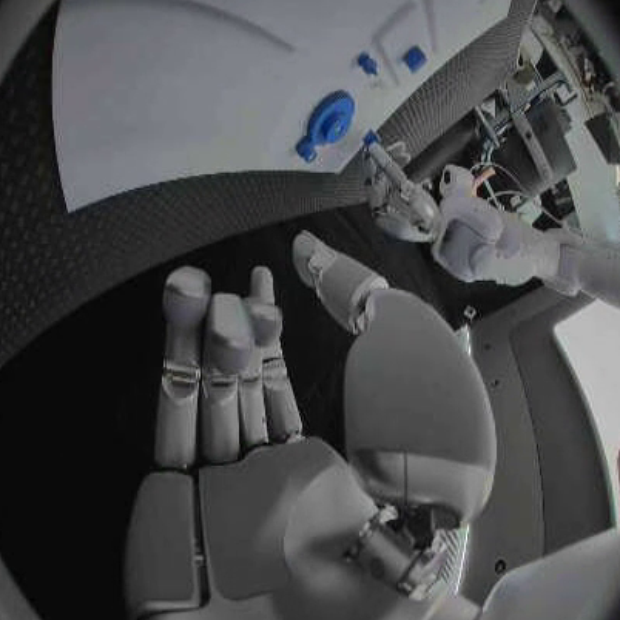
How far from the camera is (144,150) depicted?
95mm

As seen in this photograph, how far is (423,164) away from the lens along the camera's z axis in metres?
1.385

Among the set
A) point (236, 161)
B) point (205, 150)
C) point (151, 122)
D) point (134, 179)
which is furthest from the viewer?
point (236, 161)

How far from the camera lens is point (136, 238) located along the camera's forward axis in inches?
5.90

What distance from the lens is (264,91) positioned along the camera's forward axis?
0.410 feet

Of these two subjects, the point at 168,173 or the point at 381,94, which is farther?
the point at 381,94

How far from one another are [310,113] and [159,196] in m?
0.158

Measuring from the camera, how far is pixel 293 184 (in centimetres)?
30.0

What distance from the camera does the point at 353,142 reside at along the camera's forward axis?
29.4 cm

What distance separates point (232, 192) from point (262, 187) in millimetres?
50

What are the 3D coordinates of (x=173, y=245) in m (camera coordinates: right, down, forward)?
(-0.159, -0.062, 0.208)

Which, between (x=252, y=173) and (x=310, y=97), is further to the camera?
(x=252, y=173)

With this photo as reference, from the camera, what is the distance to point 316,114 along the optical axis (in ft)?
0.577

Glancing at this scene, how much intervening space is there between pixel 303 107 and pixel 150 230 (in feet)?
0.570

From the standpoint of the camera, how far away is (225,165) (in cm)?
17.0

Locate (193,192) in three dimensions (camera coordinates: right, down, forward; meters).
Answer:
(-0.109, -0.091, 0.167)

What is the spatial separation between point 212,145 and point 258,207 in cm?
14.9

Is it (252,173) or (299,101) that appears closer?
(299,101)

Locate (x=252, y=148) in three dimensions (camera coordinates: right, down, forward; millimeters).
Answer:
(-54, -125, 173)

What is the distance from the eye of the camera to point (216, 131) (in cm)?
12.9

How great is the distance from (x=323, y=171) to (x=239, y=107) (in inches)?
8.81

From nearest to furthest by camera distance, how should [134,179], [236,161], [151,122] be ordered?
[151,122] → [134,179] → [236,161]

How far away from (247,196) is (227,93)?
13.8 cm
